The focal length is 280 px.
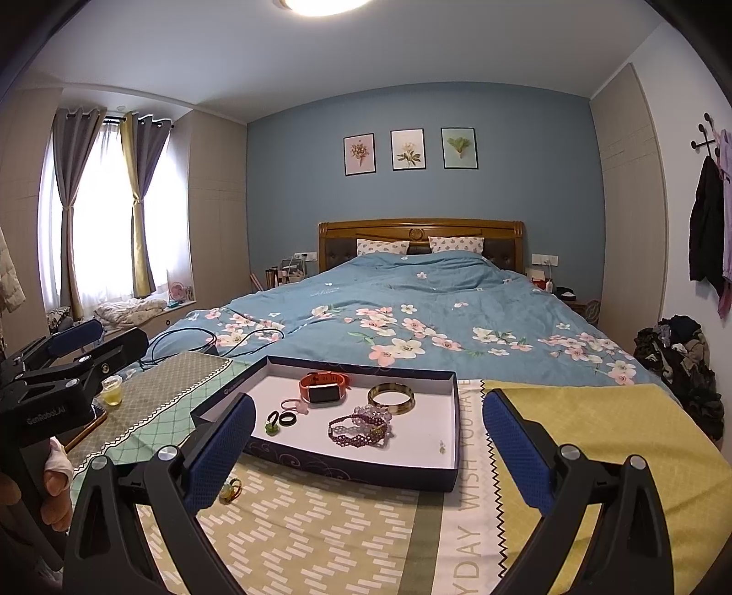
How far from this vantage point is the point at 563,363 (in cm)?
57.8

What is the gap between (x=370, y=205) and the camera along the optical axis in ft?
7.78

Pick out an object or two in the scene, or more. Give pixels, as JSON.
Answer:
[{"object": "beaded bracelet", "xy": [359, 430]}]

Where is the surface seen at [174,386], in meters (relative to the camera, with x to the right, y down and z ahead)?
(-0.323, 0.115, 0.381)

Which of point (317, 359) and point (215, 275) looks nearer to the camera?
point (317, 359)

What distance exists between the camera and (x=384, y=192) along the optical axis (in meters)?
2.30

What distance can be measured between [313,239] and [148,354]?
2.06 m

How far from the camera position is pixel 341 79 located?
183.9 cm

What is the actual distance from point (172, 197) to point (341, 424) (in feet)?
9.25

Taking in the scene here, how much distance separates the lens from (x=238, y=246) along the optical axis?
2.71 m

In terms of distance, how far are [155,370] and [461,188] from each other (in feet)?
7.78

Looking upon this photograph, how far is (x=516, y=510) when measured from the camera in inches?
6.74

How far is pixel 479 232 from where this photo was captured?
6.787 ft

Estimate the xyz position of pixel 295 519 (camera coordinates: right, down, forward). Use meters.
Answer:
(-0.060, 0.167, 0.183)

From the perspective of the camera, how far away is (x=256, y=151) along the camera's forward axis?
254.6 centimetres

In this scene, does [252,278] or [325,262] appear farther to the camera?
[252,278]

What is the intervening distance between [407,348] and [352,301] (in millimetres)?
411

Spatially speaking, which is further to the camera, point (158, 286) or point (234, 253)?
point (234, 253)
